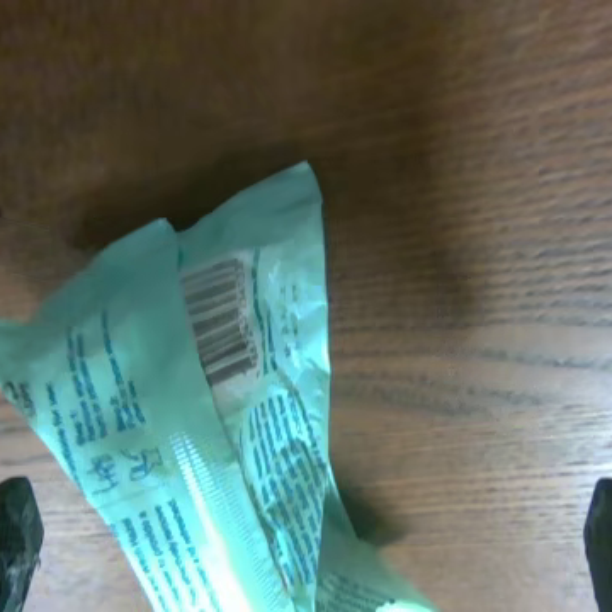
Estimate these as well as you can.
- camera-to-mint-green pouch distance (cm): 10.6
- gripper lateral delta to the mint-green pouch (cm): 3.0 left
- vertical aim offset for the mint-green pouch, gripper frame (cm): 1.5 up
